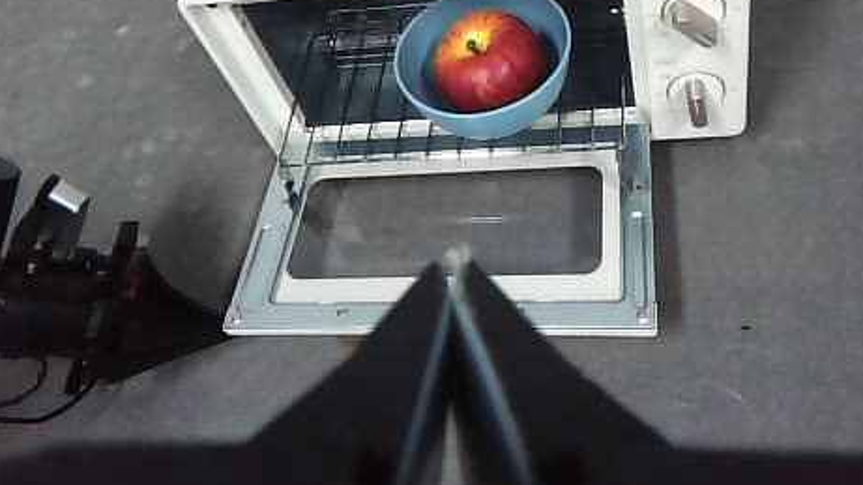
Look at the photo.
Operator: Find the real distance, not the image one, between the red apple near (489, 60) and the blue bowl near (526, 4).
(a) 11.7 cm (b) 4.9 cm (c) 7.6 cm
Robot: b
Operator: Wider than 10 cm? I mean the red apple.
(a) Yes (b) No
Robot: b
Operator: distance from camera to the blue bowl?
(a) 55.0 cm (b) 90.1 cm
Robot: a
